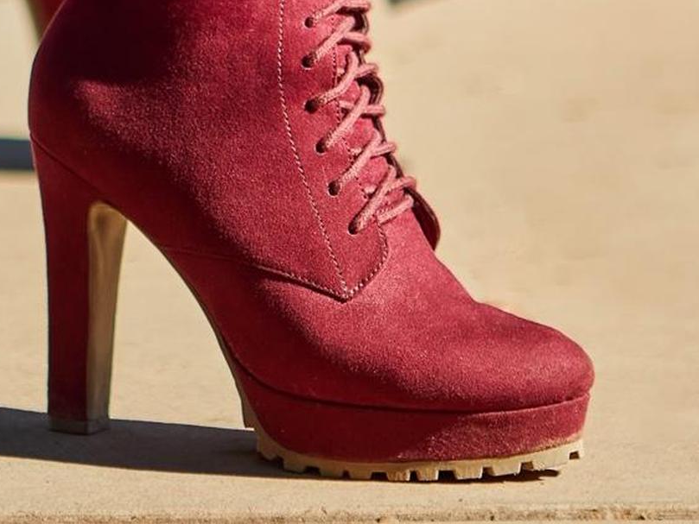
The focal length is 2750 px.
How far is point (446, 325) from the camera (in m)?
1.009
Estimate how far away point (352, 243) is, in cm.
101.3
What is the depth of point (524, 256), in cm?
133.8
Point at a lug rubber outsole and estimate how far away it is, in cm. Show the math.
Location: (424, 465)
Endpoints: (256, 448), (581, 457)
Span in pixels = sqrt((581 - 256)^2 + (457 - 448)^2) = 325 px
Physical span: about 11.9 cm
Depth = focal length * physical span / span in pixels = 2750 * 11.9 / 325 = 100.7 cm
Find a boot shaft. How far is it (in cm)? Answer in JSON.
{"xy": [219, 49], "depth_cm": 101.7}
